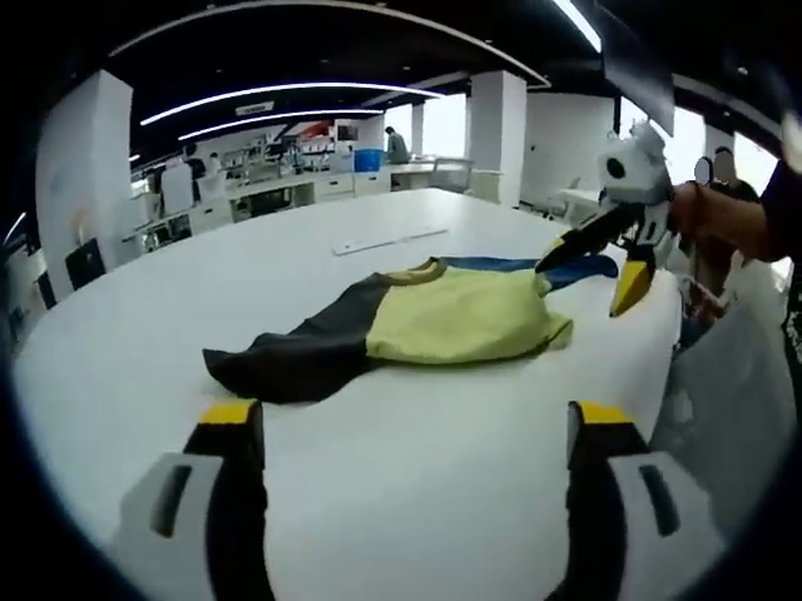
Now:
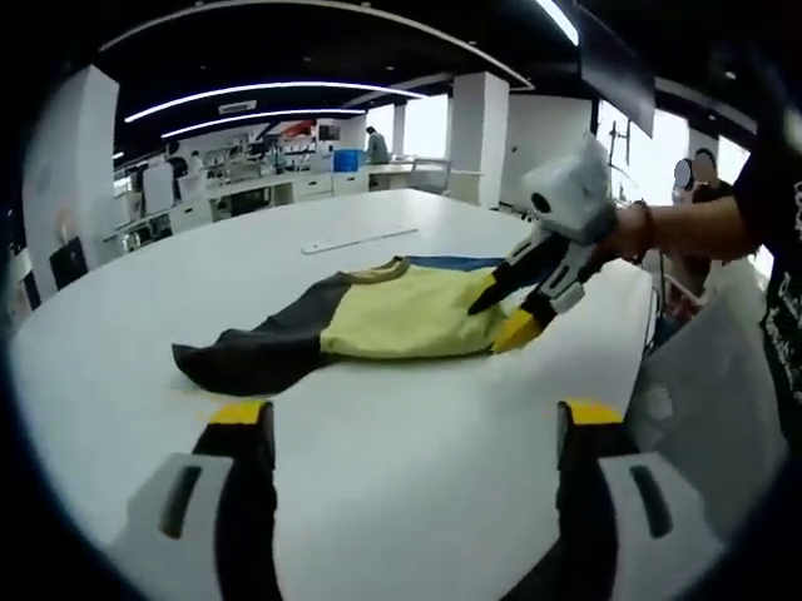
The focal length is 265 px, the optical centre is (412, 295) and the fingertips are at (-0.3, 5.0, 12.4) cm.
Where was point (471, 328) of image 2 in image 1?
[517, 331]
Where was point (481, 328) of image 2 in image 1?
[527, 331]
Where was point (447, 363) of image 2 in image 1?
[496, 367]
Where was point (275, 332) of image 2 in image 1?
[312, 335]
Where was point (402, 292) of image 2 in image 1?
[444, 294]
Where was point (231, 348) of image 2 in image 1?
[268, 353]
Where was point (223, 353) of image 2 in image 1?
[260, 359]
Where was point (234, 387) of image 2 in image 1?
[270, 393]
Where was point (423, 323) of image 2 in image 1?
[469, 326]
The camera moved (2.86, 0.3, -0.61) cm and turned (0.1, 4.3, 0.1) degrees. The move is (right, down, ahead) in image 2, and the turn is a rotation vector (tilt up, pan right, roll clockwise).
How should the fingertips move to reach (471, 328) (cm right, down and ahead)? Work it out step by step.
In image 1: (517, 331)
Lens distortion: too large to triangulate
Estimated depth ≈ 27.4 cm
Right of the camera ≈ 6.3 cm
Down from the camera ≈ 3.6 cm
Offset = (right, down, depth) - fingertips = (6.3, 3.6, 27.4) - (-0.3, 5.0, 12.4) = (6.6, -1.4, 15.0) cm
Between the fingers? no
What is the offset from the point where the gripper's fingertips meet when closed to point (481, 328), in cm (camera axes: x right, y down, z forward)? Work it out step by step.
In image 1: (527, 331)
Lens distortion: too large to triangulate
Estimated depth ≈ 27.4 cm
Right of the camera ≈ 7.4 cm
Down from the camera ≈ 3.6 cm
Offset = (right, down, depth) - fingertips = (7.4, 3.6, 27.4) - (-0.3, 5.0, 12.4) = (7.7, -1.4, 15.0) cm
Between the fingers? no
